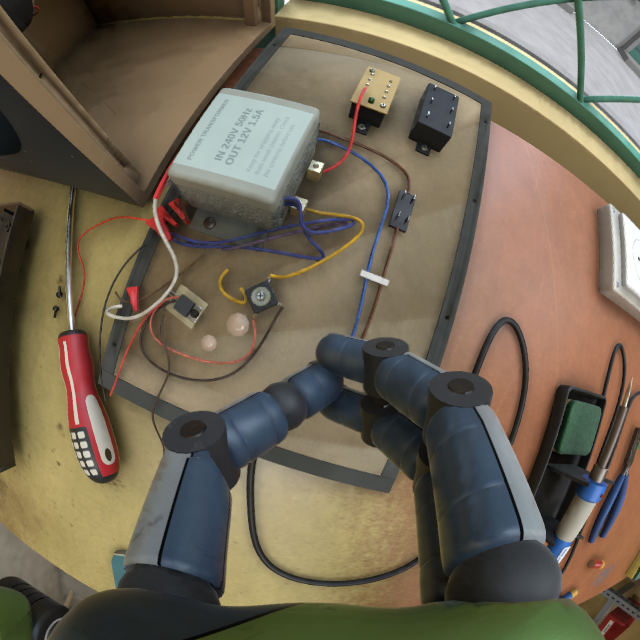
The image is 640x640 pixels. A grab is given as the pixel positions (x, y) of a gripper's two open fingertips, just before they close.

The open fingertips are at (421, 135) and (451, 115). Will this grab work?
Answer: No

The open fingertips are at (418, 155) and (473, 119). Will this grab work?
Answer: No

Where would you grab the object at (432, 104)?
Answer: [[401, 109], [459, 136]]

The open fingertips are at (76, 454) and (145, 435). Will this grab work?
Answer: Yes

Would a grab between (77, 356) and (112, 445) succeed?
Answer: No

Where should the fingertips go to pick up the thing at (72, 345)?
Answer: [[64, 409], [127, 390]]

